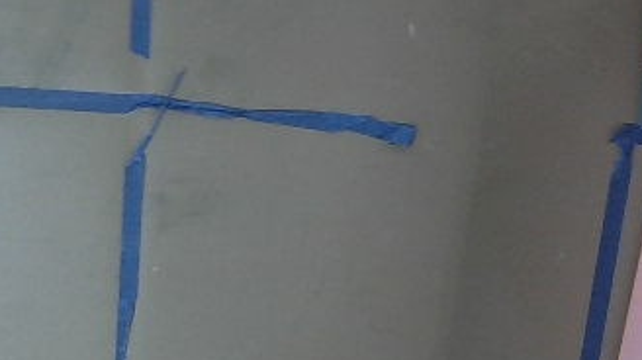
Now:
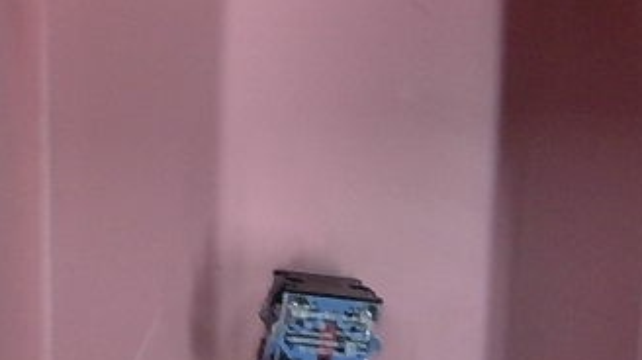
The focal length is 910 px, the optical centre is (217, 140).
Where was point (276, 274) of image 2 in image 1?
out of view
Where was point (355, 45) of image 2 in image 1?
out of view
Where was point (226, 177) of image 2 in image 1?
out of view
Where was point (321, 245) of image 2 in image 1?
out of view
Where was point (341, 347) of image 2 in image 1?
out of view
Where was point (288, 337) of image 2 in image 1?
out of view
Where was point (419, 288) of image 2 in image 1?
out of view
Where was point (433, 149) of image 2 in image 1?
out of view
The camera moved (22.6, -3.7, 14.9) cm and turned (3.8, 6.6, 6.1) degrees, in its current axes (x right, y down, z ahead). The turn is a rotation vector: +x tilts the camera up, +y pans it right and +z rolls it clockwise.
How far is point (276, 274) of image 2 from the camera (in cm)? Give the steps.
Match in image 1: out of view, so can't triangulate
Estimated depth ≈ 31.5 cm
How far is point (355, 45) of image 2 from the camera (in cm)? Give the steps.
Match in image 1: out of view, so can't triangulate
Estimated depth ≈ 31.1 cm
